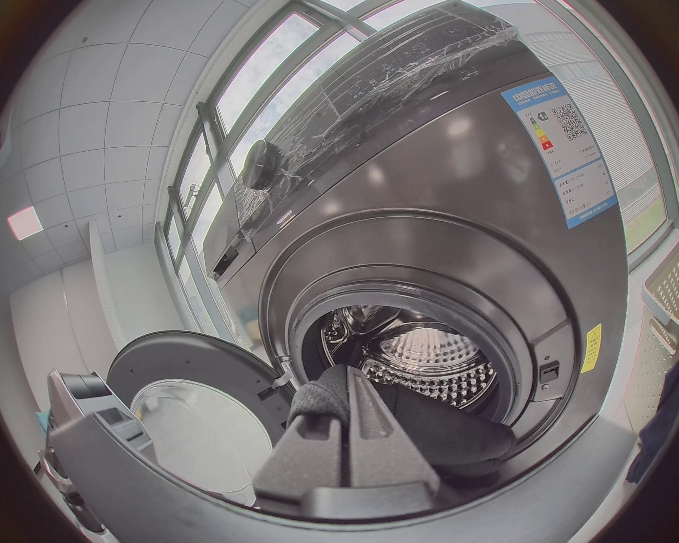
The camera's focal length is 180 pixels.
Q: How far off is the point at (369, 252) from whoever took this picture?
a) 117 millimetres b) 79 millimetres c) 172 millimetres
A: c
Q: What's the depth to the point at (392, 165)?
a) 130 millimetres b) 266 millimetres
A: a
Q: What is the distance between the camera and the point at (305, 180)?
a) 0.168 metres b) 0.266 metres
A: a
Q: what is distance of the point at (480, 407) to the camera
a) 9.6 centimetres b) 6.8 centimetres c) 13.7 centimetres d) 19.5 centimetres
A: d
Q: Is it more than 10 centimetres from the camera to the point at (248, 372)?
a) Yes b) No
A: a
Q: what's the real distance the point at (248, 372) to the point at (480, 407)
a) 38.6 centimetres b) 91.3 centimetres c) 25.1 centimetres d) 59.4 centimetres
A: a
